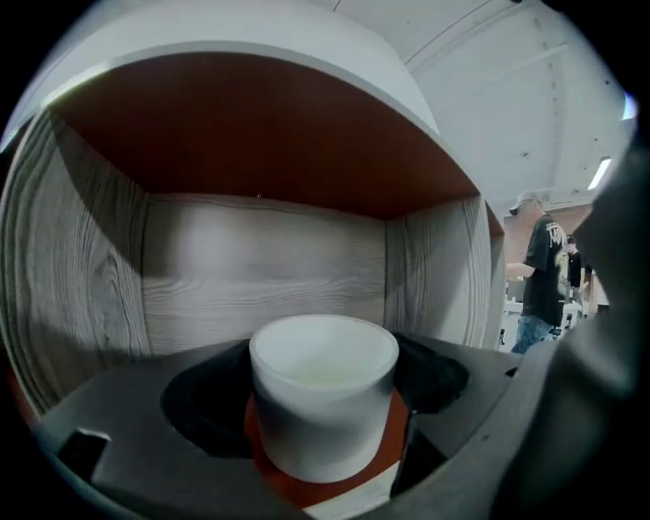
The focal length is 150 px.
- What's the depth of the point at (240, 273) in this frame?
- Roughly 15.5 cm.
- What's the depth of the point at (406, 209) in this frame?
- Roughly 17.3 cm.
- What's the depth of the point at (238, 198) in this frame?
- Roughly 15.0 cm.
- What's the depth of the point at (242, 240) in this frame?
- Roughly 15.5 cm.
